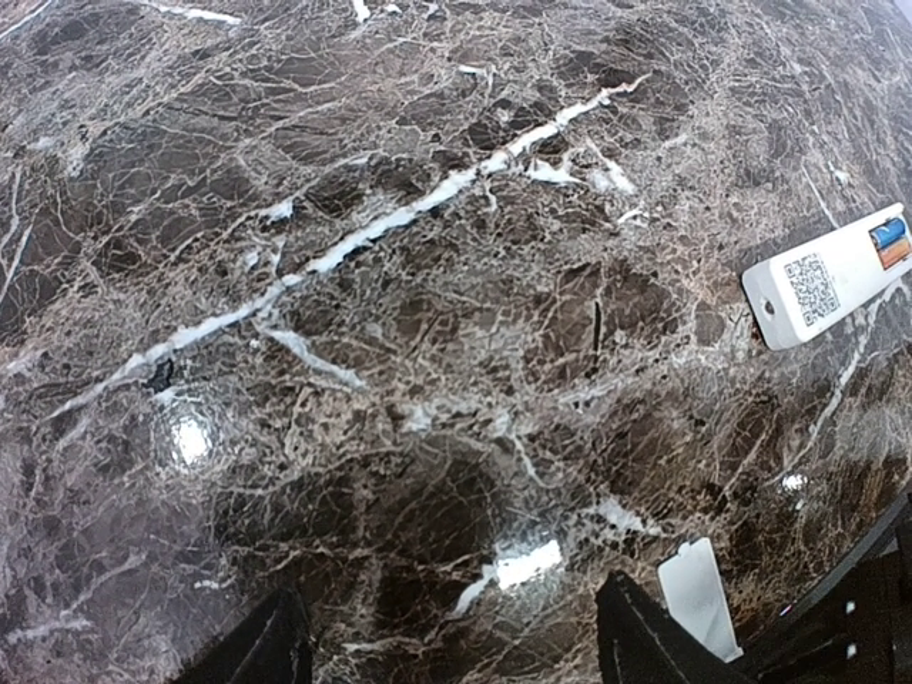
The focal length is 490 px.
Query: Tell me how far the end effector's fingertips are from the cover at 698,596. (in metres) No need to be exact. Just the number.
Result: 0.11
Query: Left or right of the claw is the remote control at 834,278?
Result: right
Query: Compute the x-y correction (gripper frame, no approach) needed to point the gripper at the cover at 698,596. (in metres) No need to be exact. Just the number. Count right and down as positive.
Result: (0.09, 0.06)
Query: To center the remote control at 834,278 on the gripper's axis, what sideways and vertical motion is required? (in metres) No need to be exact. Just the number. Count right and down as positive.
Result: (0.16, -0.05)
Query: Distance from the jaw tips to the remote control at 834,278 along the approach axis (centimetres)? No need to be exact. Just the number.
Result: 9
